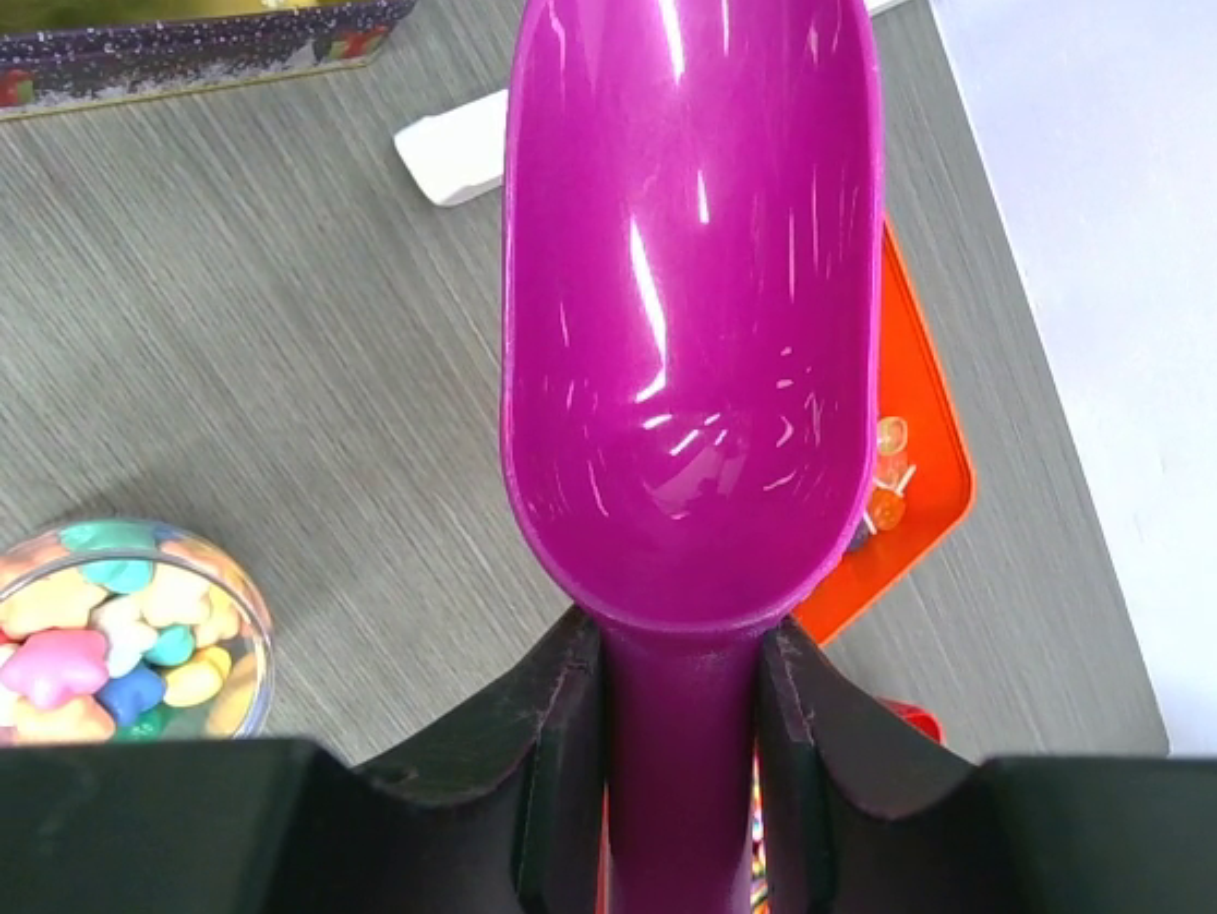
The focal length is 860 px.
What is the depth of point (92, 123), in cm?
28.1
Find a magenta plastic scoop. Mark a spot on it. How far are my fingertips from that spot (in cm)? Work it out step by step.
Where the fingertips would meet: pixel (685, 624), depth: about 14.9 cm
Magenta plastic scoop: pixel (694, 151), depth: about 13.0 cm
Forward = object depth - fingertip depth = 13.0 - 14.9 = -1.9 cm
Right of the fingertips: about 0.2 cm
Down from the fingertips: about -7.4 cm
Total distance = sqrt(forward^2 + right^2 + down^2) = sqrt((-1.9)^2 + 0.2^2 + (-7.4)^2) = 7.6 cm
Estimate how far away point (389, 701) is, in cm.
34.3
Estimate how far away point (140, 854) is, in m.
0.03
